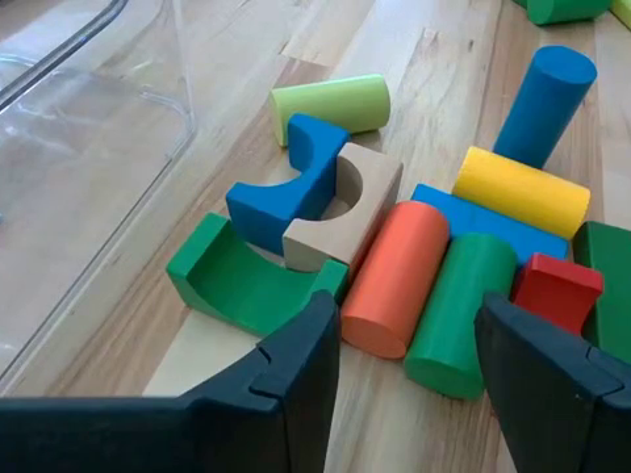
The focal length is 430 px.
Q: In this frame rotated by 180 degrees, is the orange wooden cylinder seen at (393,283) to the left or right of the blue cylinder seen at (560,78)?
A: right
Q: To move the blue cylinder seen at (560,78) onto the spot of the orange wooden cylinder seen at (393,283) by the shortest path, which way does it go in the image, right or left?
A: left
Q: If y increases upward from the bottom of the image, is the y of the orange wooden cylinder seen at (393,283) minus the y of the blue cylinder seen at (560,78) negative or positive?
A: negative
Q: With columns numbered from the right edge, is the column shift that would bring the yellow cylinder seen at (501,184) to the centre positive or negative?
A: positive
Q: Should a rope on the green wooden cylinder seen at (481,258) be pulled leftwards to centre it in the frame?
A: yes
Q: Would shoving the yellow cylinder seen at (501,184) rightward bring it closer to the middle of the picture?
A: no
